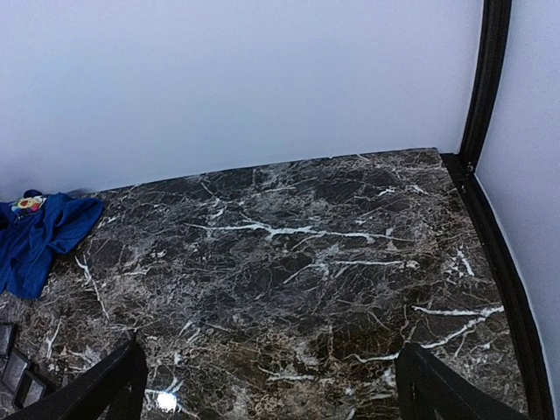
The actual distance between the spot at pixel (106, 94) and the spot at pixel (167, 403) is close to 0.458 meters.
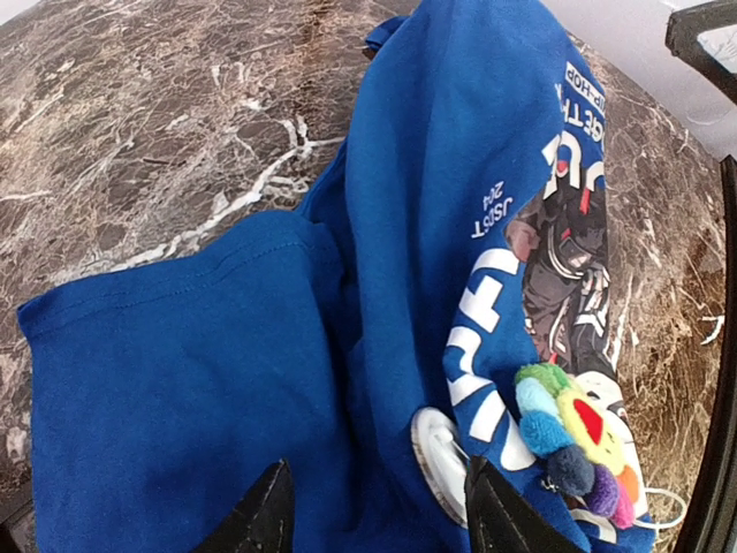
The actual distance between the spot at pixel (389, 425) and the spot at pixel (627, 24) is close to 0.547 meters.
